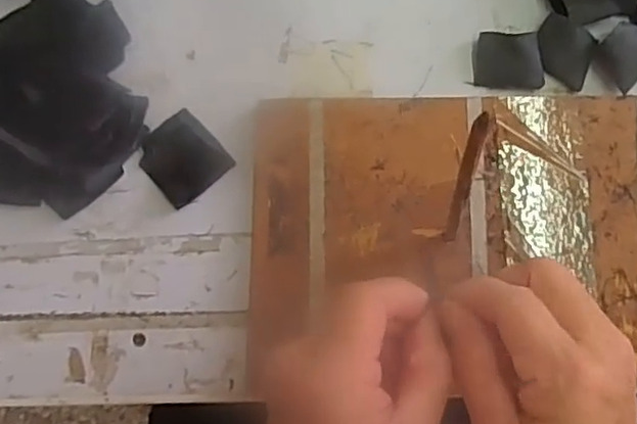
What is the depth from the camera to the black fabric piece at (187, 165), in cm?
41.4
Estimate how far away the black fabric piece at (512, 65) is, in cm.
42.2
